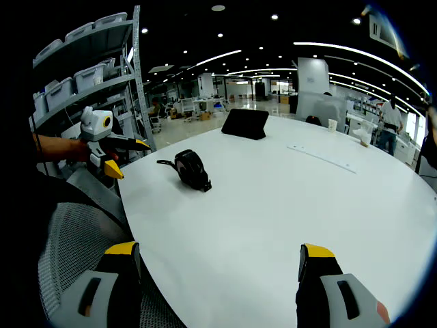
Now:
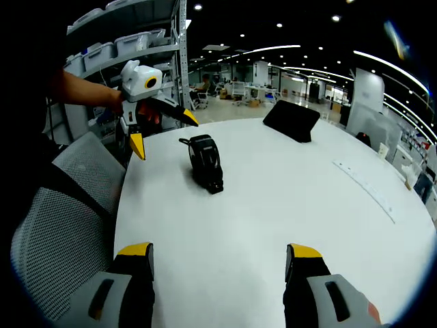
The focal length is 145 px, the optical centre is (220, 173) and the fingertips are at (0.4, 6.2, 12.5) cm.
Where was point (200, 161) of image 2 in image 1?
[190, 170]
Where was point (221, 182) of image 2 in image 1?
[209, 181]
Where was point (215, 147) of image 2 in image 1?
[198, 157]
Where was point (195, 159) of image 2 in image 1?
[185, 169]
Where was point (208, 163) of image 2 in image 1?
[196, 169]
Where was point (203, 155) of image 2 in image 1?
[192, 164]
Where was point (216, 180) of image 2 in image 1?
[205, 181]
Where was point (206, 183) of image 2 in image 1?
[198, 185]
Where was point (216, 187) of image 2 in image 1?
[206, 186]
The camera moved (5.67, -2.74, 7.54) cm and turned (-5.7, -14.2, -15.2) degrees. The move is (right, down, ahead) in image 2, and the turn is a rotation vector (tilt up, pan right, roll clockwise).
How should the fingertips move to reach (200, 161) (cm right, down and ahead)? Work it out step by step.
Match in image 1: (190, 170)
Lens distortion: small
Without the rotation = (190, 170) rotated by (5.7, 14.2, 15.2) degrees = (230, 153)
Shift in x = 230 - 200 = 30 px
Pixels from centre = 230 - 220 = 10 px
Depth = (focal length * move right - pixels from centre * move ahead) / shift = (145 * 5.67 - 10 * 7.54) / 30 = (822.15 - 75.4) / 30 = 746.75 / 30 = 24.9 cm
Right of the camera = (x - centre x) * depth / focal length = (200 - 220) * 24.9 / 145 = -3.4 cm
Down from the camera = (y - centre y) * depth / focal length = (161 - 173) * 24.9 / 145 = -2.1 cm
From the fingertips = (right, down, depth) - fingertips = (-3.4, -2.1, 24.9) - (0.4, 6.2, 12.5) = (-3.8, -8.3, 12.4) cm
Would closing now pinch that exact spot? no
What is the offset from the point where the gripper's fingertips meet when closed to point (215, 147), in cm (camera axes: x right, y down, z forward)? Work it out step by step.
Match in image 1: (198, 157)
Lens distortion: small
Without the rotation = (198, 157) rotated by (5.7, 14.2, 15.2) degrees = (241, 142)
Shift in x = 241 - 215 = 26 px
Pixels from centre = 241 - 220 = 21 px
Depth = (focal length * move right - pixels from centre * move ahead) / shift = (145 * 5.67 - 21 * 7.54) / 26 = (822.15 - 158.34) / 26 = 663.81 / 26 = 25.5 cm
Right of the camera = (x - centre x) * depth / focal length = (215 - 220) * 25.5 / 145 = -0.9 cm
Down from the camera = (y - centre y) * depth / focal length = (147 - 173) * 25.5 / 145 = -4.6 cm
From the fingertips = (right, down, depth) - fingertips = (-0.9, -4.6, 25.5) - (0.4, 6.2, 12.5) = (-1.3, -10.8, 13.0) cm
Would closing now pinch that exact spot? no
